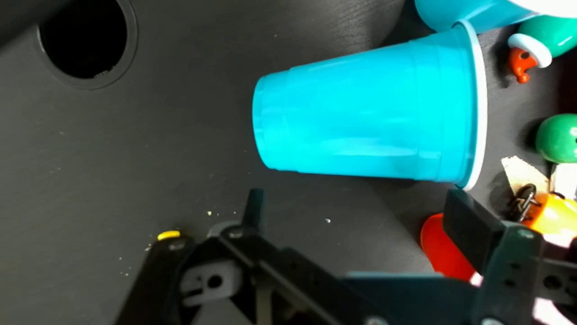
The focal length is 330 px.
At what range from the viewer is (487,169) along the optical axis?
0.25 meters

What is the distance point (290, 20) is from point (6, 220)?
30.0 cm

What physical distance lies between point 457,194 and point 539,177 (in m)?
0.14

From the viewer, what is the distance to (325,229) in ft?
0.88

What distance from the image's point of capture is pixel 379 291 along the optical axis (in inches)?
3.52

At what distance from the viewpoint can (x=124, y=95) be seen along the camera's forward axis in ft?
0.86

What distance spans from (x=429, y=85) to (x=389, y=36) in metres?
0.10

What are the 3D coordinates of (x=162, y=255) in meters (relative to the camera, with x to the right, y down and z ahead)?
(-0.040, 0.028, 0.102)

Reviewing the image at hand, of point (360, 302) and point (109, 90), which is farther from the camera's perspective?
point (109, 90)

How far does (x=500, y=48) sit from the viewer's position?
0.23 m

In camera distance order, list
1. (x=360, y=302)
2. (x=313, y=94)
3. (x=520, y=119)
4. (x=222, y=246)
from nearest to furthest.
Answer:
1. (x=360, y=302)
2. (x=222, y=246)
3. (x=313, y=94)
4. (x=520, y=119)

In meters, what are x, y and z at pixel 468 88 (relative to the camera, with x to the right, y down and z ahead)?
(0.077, -0.032, 0.144)

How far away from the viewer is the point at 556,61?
0.23m

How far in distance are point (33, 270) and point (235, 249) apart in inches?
11.75

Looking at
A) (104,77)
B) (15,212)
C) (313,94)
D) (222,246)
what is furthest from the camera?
(15,212)

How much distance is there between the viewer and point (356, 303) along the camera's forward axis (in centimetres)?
7.5

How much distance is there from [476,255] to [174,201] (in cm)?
22.3

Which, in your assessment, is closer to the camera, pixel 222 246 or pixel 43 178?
pixel 222 246

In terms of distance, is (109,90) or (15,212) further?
(15,212)

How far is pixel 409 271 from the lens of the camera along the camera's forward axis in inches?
10.55

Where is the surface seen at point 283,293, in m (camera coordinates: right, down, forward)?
(-0.002, 0.034, 0.085)

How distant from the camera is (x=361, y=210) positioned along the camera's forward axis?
10.31 inches

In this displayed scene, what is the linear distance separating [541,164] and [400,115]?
0.16m
